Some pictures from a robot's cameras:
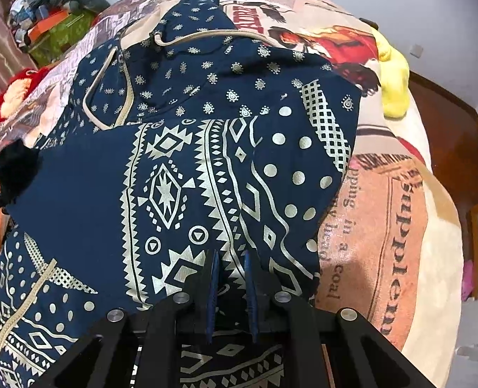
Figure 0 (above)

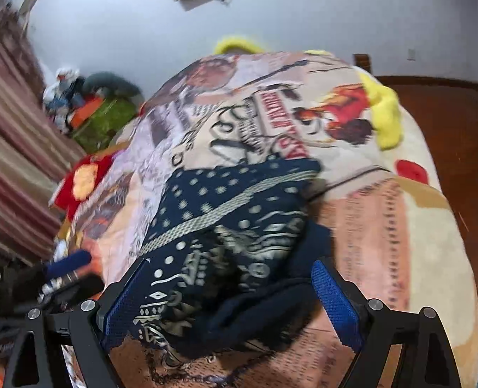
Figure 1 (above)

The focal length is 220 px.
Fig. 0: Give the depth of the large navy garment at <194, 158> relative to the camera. 0.138 metres
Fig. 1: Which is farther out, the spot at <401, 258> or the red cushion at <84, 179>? the red cushion at <84, 179>
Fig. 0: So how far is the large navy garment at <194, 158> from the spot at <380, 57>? 0.306 metres
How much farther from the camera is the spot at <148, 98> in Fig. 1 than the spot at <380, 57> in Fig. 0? 1.397 metres
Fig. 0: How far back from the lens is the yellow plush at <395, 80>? 0.216 metres
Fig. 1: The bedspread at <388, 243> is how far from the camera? 0.189 metres
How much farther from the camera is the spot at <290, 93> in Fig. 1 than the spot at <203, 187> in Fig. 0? 0.302 metres
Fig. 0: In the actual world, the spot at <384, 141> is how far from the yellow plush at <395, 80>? 0.184 metres
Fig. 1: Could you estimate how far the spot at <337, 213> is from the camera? 0.242 metres
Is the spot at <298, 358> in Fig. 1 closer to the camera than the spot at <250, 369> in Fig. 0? no
